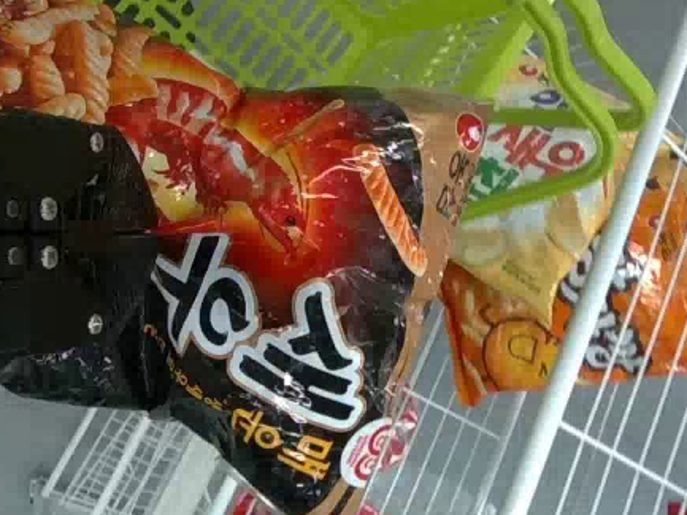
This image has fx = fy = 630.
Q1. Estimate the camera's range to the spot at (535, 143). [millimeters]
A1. 516 millimeters

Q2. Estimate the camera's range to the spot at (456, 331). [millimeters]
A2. 589 millimeters

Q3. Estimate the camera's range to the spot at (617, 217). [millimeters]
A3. 303 millimeters

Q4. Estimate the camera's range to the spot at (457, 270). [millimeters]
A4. 580 millimeters

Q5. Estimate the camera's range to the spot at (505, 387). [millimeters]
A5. 570 millimeters

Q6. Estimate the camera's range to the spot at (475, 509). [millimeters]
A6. 624 millimeters

